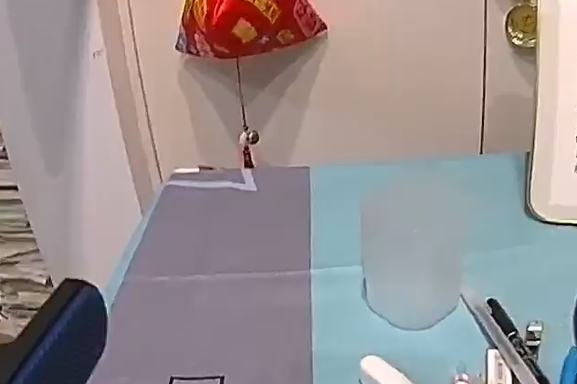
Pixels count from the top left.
Suppose the image is a map with north at the bottom. Is the red pyramid ornament north of the frosted cup?
A. yes
B. no
B. no
Which direction should the red pyramid ornament be pushed, away from the camera or toward the camera, so it ends up the same distance from the lens as the frosted cup?
A. toward the camera
B. away from the camera
A. toward the camera
From the camera's view, which of the two is not the leftmost: the frosted cup or the red pyramid ornament?
A. the red pyramid ornament
B. the frosted cup
B. the frosted cup
From the camera's view, can you rule out the frosted cup being to the left of the red pyramid ornament?
A. no
B. yes
B. yes
If a depth map placed the red pyramid ornament at the distance where the frosted cup really is, would the mapped distance for the red pyramid ornament be too low or too high?
A. too high
B. too low
B. too low
